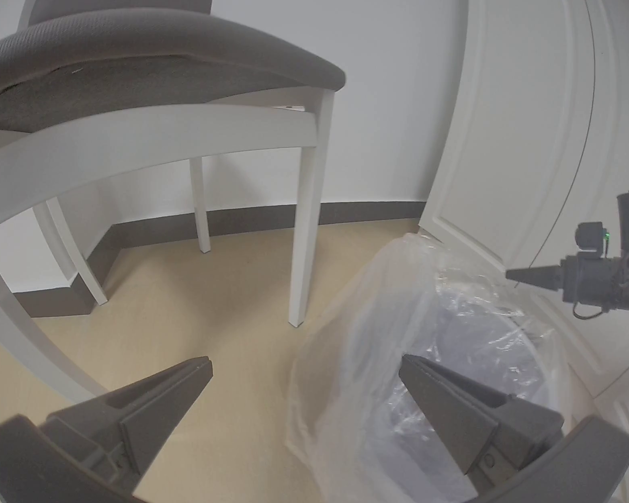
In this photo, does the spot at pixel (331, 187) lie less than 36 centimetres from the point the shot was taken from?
No
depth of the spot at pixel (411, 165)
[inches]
~32.9 inches
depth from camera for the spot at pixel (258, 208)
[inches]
~26.6 inches
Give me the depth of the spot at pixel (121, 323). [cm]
~33.4 centimetres
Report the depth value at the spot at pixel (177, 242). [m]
~0.601 metres
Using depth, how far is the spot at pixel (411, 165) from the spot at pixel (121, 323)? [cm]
~113.1 centimetres
